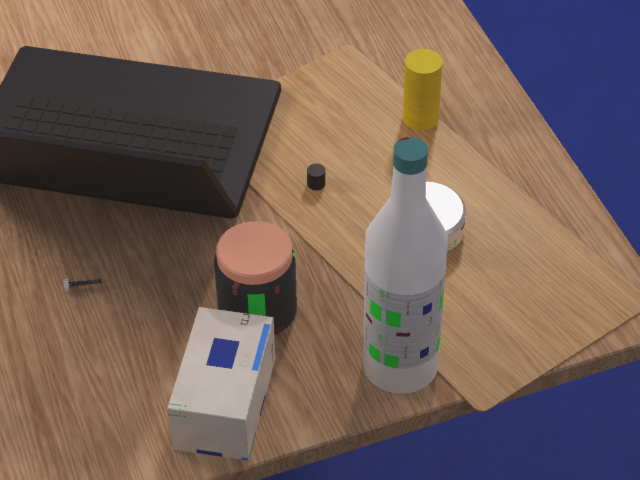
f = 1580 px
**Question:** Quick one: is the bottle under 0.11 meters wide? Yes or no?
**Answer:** yes

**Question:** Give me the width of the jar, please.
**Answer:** 0.08 meters

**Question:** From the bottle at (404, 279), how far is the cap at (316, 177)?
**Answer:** 0.33 meters

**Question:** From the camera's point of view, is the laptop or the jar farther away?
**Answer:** the laptop

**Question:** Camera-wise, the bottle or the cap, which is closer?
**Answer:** the bottle

